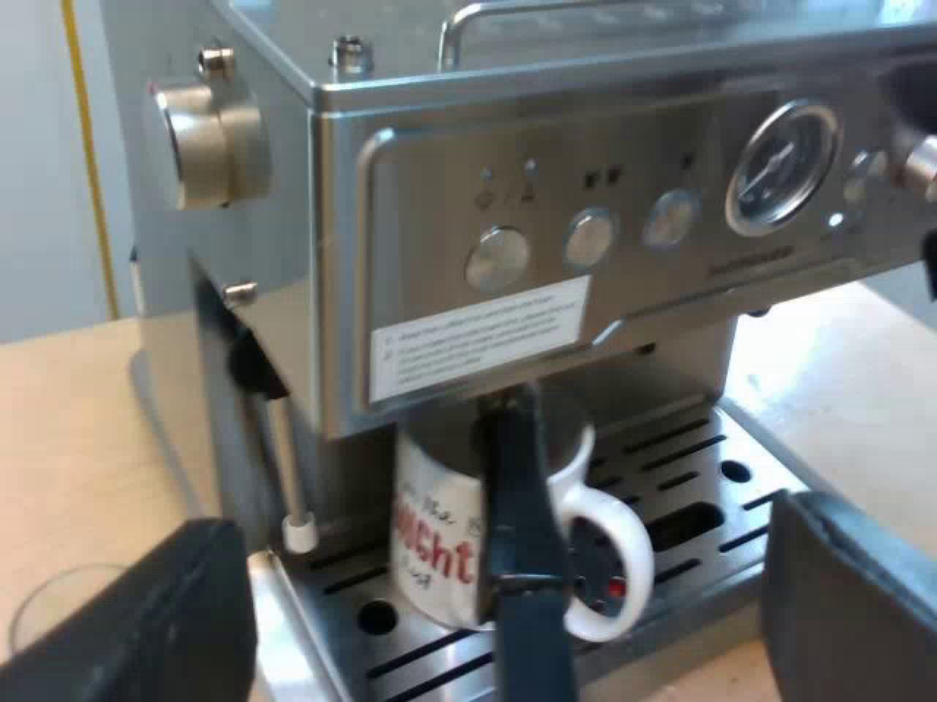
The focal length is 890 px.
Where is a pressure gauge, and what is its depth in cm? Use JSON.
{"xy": [785, 164], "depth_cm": 27.8}
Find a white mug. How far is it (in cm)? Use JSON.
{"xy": [439, 534], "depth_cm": 36.1}
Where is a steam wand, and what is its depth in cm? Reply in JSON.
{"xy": [286, 454], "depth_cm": 36.2}
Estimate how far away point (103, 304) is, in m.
1.141
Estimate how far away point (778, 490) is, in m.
0.489
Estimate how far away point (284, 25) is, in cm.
20.4
